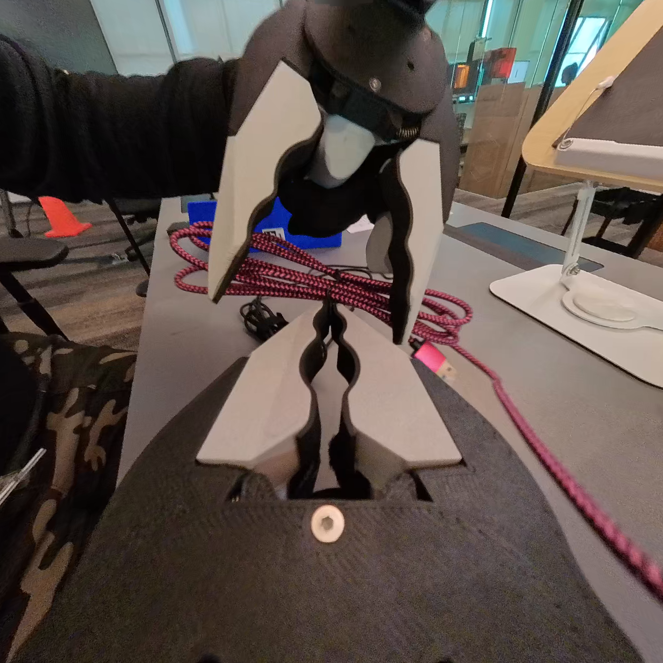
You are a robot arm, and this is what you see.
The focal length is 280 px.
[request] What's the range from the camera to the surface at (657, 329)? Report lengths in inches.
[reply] 12.7
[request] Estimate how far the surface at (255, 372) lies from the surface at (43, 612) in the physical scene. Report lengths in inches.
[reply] 11.7
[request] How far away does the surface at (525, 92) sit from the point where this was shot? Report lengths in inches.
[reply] 97.1
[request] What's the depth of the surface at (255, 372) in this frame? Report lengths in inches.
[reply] 3.5
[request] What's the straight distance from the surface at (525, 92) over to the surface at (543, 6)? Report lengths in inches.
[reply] 115.7
